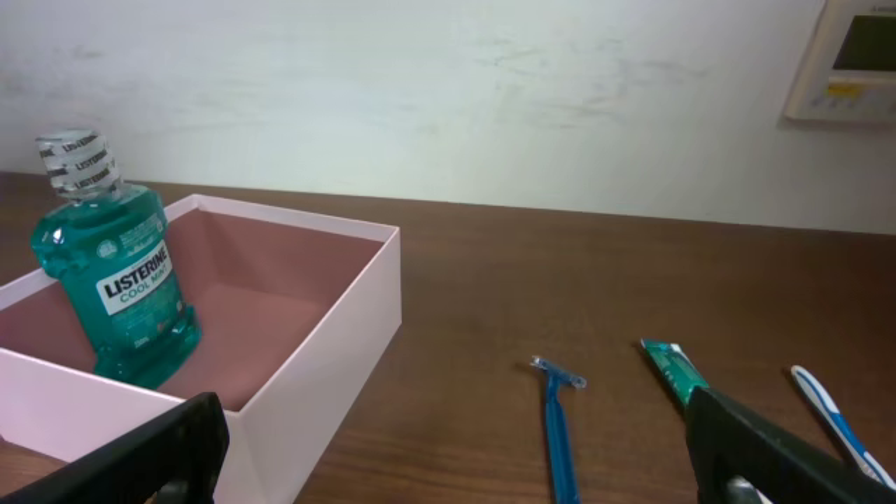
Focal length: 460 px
how far left-right is the mouthwash bottle at pixel <98, 238> relative to the hand

With respect to the gripper tips, the lateral displacement of the mouthwash bottle at pixel <98, 238> is 19.8 cm to the left.

the depth at the mouthwash bottle at pixel <98, 238>?

The distance from the camera to the mouthwash bottle at pixel <98, 238> is 25.6 cm.

How far ahead, along the approach direction, is the toothbrush at pixel <816, 394> from the gripper fingers?

Depth-wise, along the approach, the toothbrush at pixel <816, 394> lies in front of the fingers by 18.1 cm.

What's the horizontal offset of the toothbrush at pixel <816, 394> from the tool tip in this view?

Lining my fingers up with the toothbrush at pixel <816, 394> takes a sideways move of 26.7 cm to the right.

